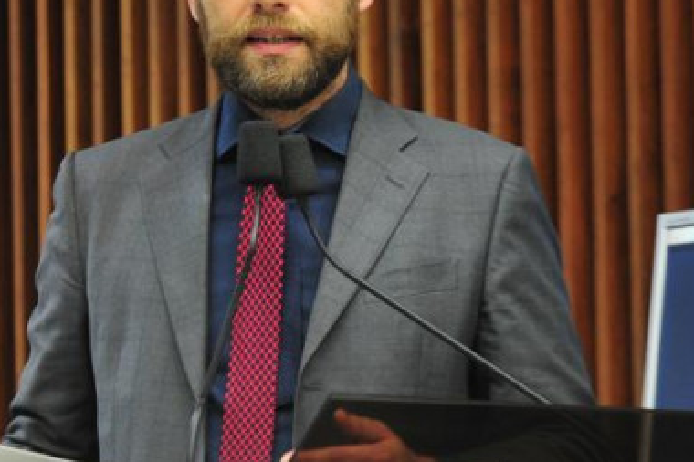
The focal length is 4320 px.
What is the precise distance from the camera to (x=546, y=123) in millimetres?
7855

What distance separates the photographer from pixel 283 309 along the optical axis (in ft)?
15.3

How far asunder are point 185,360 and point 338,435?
150 centimetres

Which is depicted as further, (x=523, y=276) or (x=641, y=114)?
(x=641, y=114)

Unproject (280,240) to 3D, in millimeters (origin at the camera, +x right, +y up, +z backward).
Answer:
(-73, -10, -4718)

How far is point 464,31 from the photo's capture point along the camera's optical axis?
26.3 feet

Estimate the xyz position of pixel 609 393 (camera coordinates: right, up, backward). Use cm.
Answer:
(47, -29, -771)

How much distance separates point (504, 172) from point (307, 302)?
13.0 inches

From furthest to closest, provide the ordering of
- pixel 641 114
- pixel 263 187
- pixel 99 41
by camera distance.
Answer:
pixel 99 41
pixel 641 114
pixel 263 187

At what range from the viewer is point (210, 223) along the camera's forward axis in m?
4.89

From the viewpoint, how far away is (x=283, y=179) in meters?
4.07

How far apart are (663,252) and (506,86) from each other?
0.98 metres

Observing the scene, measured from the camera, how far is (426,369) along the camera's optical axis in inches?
186

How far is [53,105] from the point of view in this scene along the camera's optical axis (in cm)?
933

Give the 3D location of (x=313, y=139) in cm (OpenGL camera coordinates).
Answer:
(-4, 10, -491)

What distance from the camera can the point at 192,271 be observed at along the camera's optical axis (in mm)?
4786

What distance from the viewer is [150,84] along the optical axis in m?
9.02

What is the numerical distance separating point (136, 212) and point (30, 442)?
290 mm

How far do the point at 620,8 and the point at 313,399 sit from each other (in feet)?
10.7

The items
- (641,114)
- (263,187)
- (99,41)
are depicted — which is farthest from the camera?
(99,41)

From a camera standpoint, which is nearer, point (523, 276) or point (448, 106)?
point (523, 276)

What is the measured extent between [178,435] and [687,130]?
2947 mm

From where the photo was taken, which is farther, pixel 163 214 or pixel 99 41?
pixel 99 41
